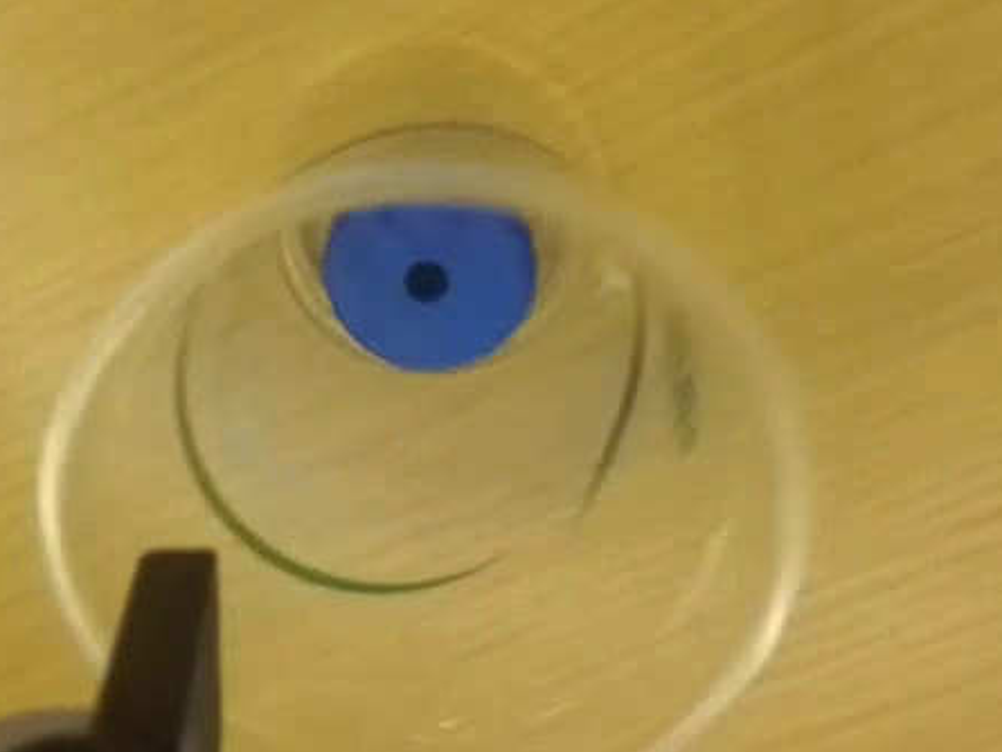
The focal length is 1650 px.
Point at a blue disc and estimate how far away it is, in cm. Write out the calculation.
Pixel: (424, 264)
Edges: (327, 289), (537, 289)
Size in the image = 537 − 327 = 210 px
Actual size ≈ 3.7 cm
Distance = focal length × actual size / size in the image = 1650 × 3.7 / 210 = 29.1 cm
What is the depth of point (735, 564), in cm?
33.1
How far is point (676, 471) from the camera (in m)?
0.322
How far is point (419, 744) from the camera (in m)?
0.359
